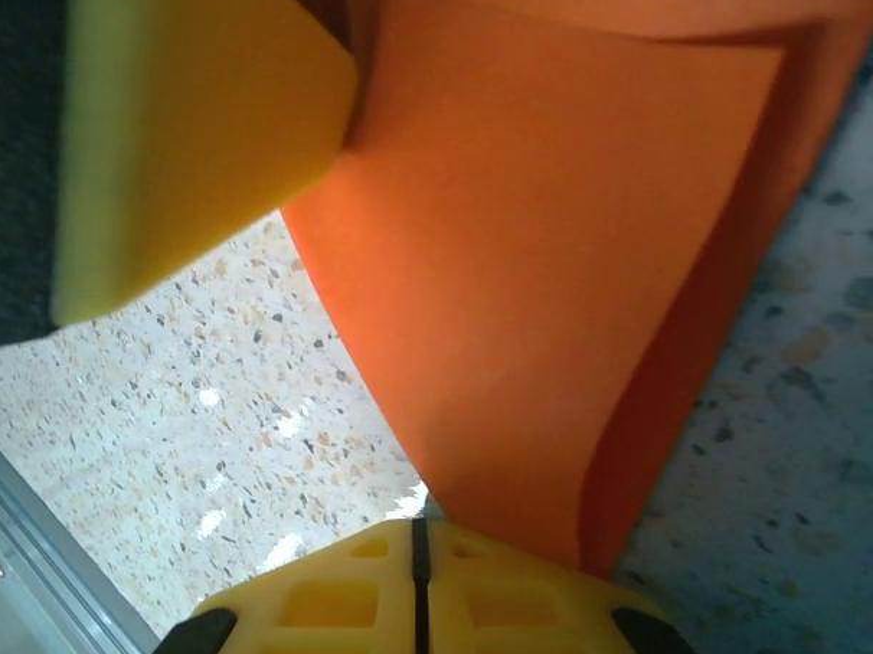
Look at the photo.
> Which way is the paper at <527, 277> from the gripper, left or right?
Right
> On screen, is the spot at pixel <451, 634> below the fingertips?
Yes
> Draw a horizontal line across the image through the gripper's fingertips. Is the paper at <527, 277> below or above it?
Above
